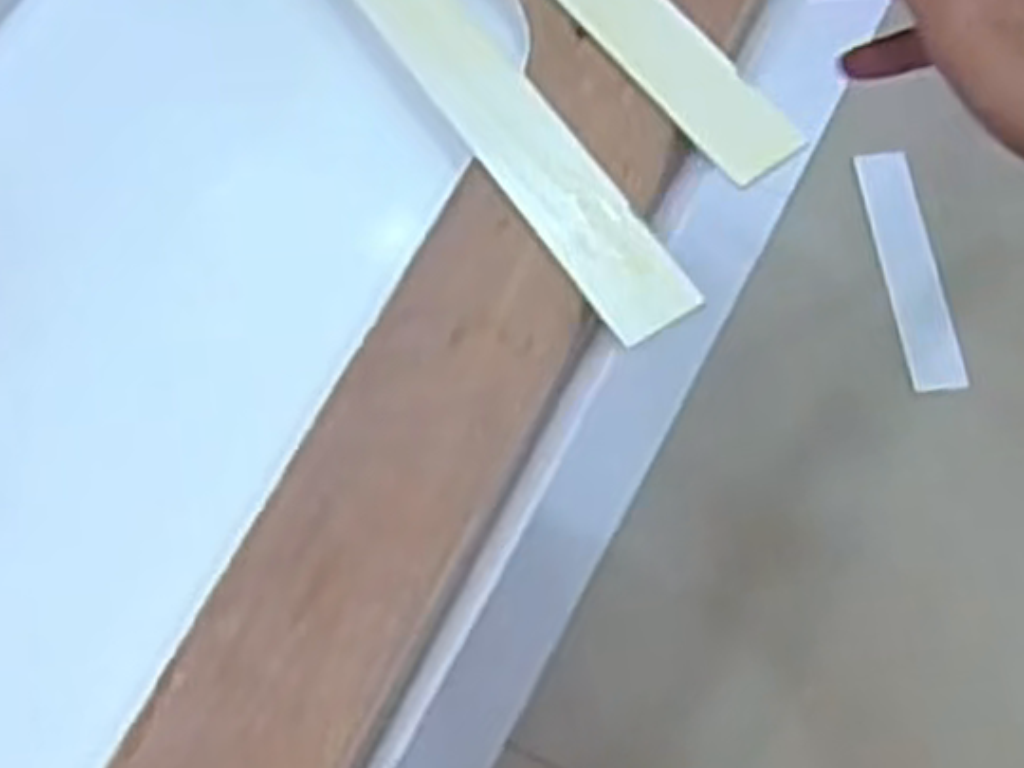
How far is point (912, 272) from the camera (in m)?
0.704
